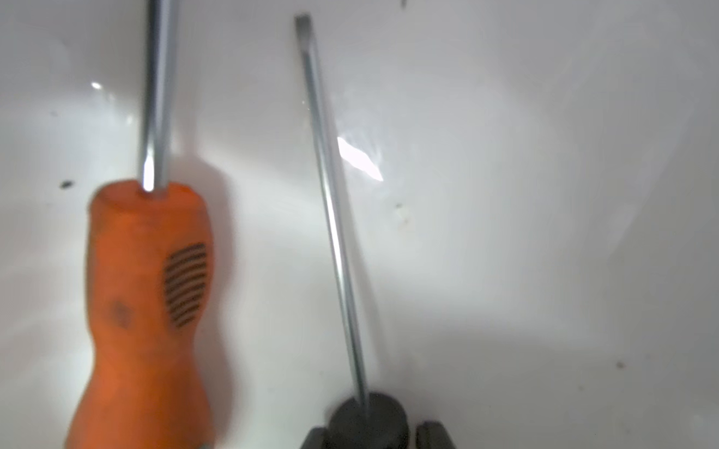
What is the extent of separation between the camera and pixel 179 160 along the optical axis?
7.5cm

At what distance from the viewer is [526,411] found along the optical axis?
3.39 inches

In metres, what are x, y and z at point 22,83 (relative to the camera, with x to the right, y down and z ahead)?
(-0.060, -0.023, 0.069)

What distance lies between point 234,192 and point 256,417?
59mm

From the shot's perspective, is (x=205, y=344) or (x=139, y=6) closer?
(x=139, y=6)

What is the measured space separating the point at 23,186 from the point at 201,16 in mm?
48

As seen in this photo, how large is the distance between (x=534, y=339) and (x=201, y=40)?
8.8cm

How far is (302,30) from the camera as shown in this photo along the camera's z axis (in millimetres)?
66

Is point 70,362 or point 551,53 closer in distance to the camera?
point 551,53

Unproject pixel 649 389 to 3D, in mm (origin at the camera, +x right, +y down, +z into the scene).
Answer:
(65, 34, 78)

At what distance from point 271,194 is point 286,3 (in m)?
0.032

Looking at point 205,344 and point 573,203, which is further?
point 205,344

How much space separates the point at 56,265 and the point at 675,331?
5.26 inches

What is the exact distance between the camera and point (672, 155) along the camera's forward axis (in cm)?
6.3

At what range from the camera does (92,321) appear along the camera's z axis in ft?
0.230

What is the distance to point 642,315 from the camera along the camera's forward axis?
0.240ft

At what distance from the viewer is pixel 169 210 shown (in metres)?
0.068

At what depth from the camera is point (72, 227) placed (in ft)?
0.269

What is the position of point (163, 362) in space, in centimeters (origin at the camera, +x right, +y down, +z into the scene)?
(-4.0, 2.6, 7.6)

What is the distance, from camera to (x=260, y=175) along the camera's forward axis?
75 millimetres

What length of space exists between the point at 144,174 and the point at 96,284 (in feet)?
0.069
